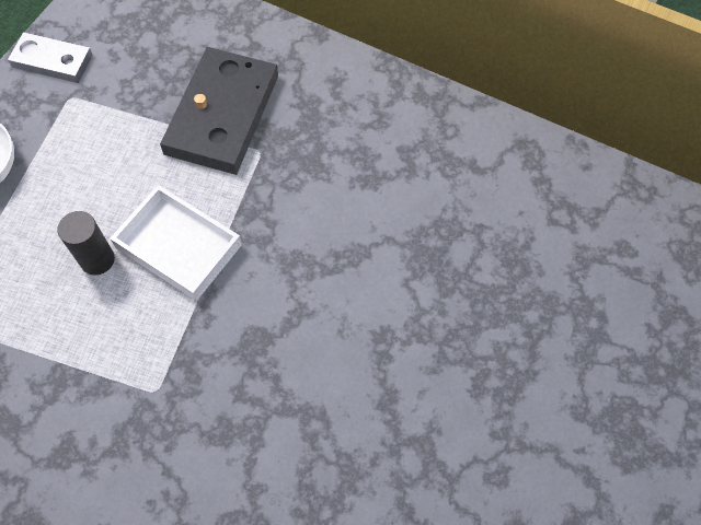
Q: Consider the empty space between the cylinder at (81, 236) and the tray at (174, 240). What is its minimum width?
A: 0.5 cm.
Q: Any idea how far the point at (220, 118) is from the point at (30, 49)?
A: 31.0 cm.
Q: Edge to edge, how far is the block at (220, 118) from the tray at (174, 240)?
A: 5.9 cm.
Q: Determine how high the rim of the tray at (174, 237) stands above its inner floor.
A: 2.3 cm.
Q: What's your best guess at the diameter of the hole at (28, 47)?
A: 2.6 cm.
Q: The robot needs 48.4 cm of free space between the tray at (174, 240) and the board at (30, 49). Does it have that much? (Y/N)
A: N.
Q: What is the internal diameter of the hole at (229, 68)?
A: 2.8 cm.
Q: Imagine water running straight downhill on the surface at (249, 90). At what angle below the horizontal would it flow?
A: 0 deg.
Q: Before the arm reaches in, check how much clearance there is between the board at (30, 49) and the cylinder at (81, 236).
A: 26.0 cm.
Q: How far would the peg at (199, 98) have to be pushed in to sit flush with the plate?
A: 1.3 cm.
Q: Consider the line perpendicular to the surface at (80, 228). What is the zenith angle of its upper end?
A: 0 deg.
